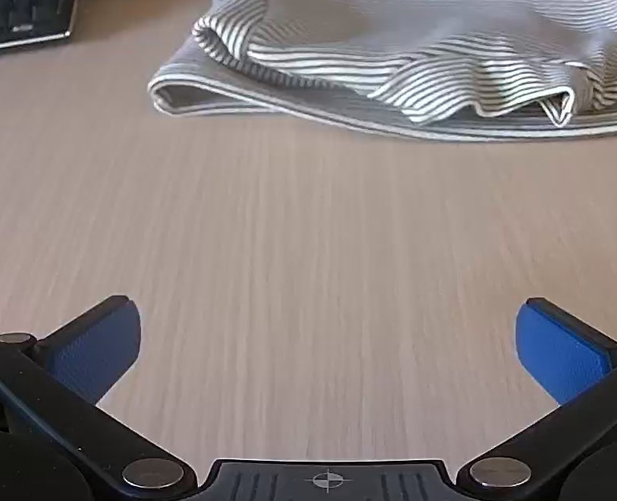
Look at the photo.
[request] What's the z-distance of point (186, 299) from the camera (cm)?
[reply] 22 centimeters.
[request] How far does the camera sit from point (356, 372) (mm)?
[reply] 202 millimeters.
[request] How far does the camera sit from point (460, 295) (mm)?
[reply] 224 millimeters.
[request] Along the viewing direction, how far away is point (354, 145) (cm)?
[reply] 29 centimeters.
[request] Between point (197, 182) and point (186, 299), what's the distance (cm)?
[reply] 7 centimeters.
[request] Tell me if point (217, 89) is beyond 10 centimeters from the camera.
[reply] Yes.
